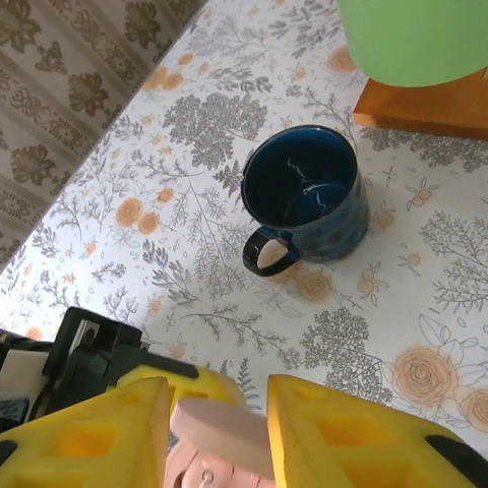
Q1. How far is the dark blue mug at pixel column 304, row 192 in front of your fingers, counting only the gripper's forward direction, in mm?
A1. around 285mm

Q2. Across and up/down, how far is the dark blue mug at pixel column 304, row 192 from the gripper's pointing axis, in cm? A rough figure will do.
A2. 9cm right; 4cm down

